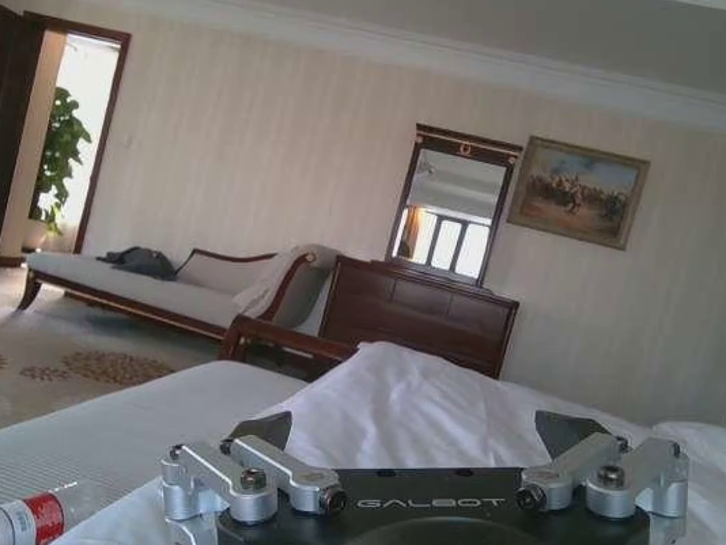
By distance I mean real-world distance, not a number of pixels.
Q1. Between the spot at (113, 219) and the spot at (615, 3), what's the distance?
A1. 3.61 m.

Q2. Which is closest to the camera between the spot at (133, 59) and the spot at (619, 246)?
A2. The spot at (619, 246).

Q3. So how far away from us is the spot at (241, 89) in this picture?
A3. 4.00 m.

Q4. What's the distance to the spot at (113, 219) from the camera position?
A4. 4.15 m.

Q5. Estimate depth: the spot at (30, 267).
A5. 3.44 m.

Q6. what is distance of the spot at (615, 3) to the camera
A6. 2.74 m.

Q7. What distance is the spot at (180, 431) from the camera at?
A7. 1.12 m.

